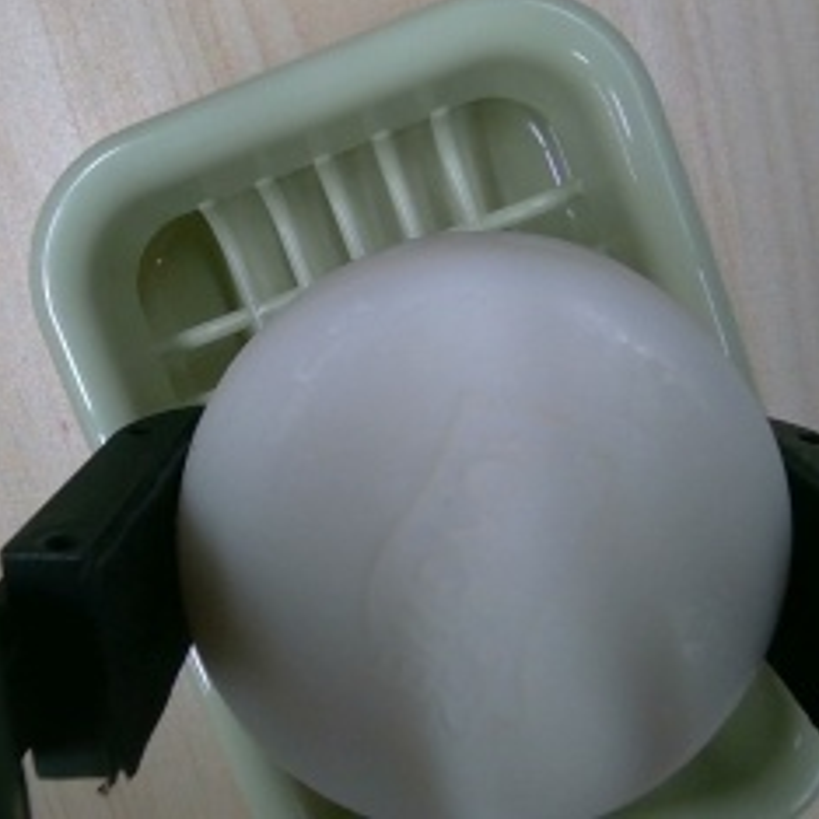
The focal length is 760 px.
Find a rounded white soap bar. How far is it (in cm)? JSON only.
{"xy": [484, 551], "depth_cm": 6.9}
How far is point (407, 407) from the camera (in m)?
0.07
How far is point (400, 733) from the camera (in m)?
0.07
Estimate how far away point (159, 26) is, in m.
0.13
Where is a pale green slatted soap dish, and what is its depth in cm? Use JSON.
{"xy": [236, 218], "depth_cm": 11.2}
